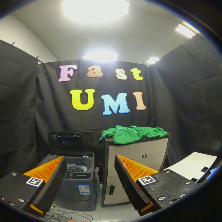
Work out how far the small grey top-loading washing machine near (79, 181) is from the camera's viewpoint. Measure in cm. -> 38.2 centimeters
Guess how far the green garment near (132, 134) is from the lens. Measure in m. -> 0.542 meters
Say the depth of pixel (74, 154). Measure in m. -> 0.698 meters
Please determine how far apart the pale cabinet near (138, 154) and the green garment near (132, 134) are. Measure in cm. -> 13.4 centimeters
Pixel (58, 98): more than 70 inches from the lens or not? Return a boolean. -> false
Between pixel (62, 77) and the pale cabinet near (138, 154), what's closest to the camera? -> the pale cabinet near (138, 154)
